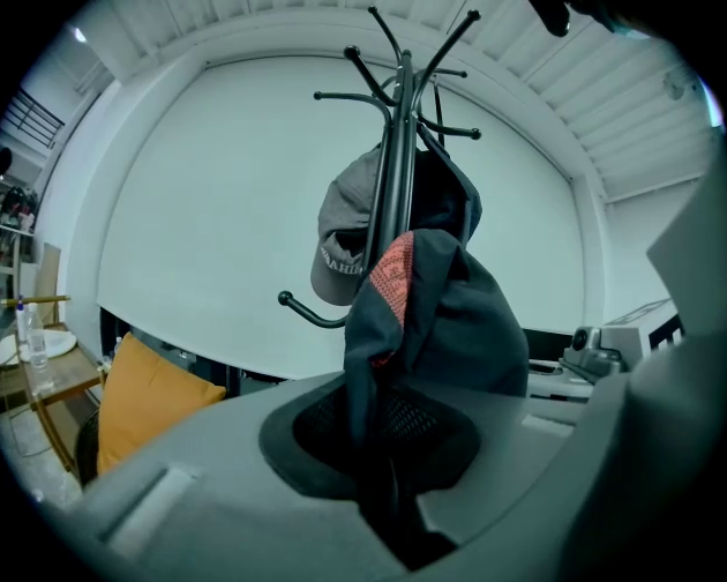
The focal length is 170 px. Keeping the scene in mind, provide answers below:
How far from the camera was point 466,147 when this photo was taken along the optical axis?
678 mm

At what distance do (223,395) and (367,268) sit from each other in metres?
0.46

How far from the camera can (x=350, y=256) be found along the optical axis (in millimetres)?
226

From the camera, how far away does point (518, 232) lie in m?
0.71

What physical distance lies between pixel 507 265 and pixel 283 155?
108.7 centimetres

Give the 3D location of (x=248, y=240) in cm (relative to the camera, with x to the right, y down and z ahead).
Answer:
(-38.7, -16.7, 51.0)

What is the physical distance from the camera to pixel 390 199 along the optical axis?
0.19 meters

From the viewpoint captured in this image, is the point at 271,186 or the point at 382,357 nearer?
the point at 382,357

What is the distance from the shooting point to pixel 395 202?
187 millimetres

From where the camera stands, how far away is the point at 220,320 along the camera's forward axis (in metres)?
0.49

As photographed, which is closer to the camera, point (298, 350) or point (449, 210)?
point (449, 210)

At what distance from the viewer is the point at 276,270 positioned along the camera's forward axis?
20.67 inches

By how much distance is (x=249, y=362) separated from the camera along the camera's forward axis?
500 millimetres

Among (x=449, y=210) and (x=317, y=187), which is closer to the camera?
(x=449, y=210)

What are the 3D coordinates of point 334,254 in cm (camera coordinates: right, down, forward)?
(-3.8, -4.7, 22.0)

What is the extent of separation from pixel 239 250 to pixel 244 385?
82.5cm

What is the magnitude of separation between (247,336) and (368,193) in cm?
55.9

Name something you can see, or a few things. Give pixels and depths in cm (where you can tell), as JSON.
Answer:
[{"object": "coat rack", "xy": [392, 166], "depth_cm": 19.1}, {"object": "dark cloth", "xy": [439, 323]}]
